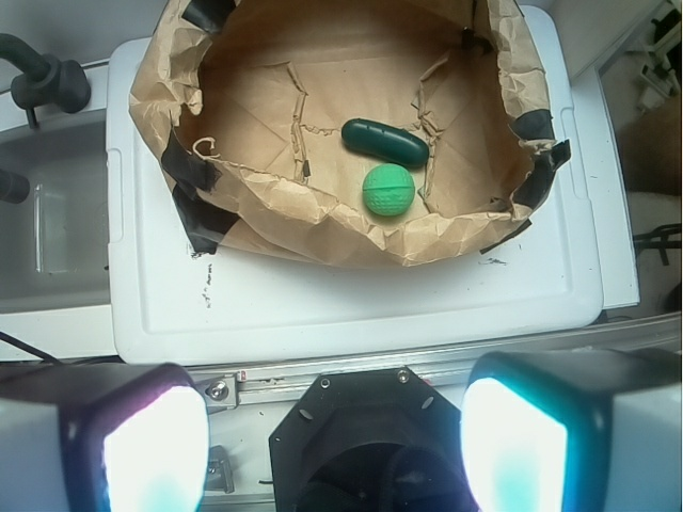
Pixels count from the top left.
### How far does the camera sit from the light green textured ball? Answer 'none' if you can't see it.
About 262 millimeters

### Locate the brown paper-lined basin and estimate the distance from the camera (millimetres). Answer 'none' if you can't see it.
<311, 212>, 189 millimeters

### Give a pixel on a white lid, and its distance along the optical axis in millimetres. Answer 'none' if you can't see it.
<351, 303>, 295 millimeters

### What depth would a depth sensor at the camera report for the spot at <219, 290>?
About 299 millimeters

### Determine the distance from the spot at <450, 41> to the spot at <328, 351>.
About 287 millimeters

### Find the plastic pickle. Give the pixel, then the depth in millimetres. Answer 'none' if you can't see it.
<383, 142>, 279 millimeters

